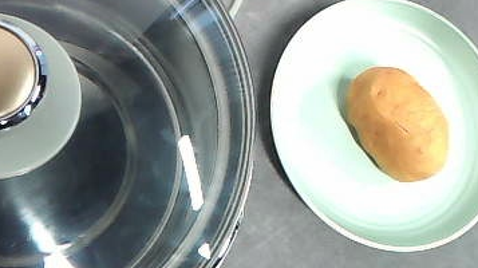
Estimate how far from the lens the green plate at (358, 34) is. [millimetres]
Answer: About 502 millimetres.
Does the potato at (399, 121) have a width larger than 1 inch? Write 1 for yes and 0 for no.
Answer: 1
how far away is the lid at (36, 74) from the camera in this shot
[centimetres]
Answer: About 23.6 centimetres.
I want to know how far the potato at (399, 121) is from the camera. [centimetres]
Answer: About 44.6 centimetres.
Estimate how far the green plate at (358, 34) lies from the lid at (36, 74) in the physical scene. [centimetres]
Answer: About 32.0 centimetres.
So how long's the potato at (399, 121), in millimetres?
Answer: About 93 millimetres.
